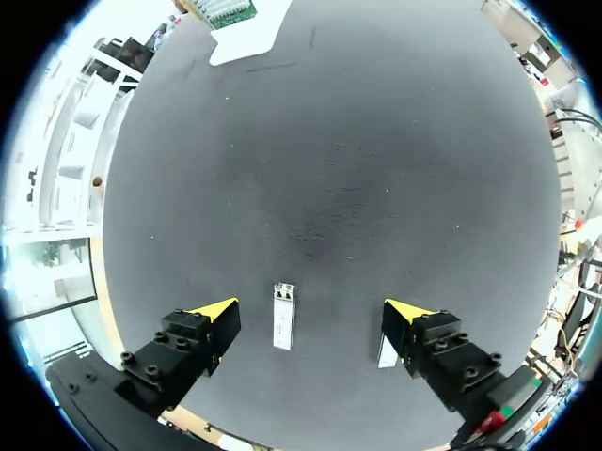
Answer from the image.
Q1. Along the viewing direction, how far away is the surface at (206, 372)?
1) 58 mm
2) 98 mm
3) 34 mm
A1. 1

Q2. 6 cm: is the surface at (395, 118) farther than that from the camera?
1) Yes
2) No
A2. 1

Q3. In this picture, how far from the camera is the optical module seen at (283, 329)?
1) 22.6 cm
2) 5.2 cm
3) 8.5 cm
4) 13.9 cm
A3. 4

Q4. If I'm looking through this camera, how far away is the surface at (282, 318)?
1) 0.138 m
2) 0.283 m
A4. 1

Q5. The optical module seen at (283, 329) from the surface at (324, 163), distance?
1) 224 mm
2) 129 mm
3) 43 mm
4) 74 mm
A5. 2

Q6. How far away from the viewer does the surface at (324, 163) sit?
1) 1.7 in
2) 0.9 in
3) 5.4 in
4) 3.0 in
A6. 3

